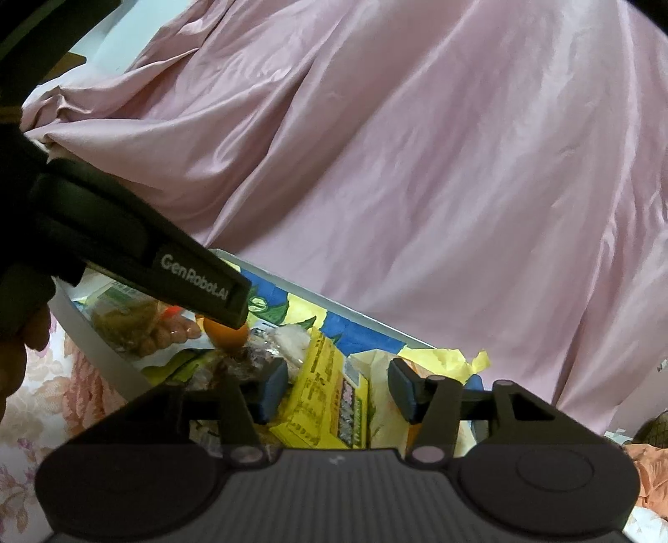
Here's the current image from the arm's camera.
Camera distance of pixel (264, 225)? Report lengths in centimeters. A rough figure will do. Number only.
46
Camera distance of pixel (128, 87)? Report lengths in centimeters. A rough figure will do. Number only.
33
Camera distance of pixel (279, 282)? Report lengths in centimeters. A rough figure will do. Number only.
39
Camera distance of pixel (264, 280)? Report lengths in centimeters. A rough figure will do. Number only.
39
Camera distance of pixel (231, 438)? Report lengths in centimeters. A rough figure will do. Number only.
6
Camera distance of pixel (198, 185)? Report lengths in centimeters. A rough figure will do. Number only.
35
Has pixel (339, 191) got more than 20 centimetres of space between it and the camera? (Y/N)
Y
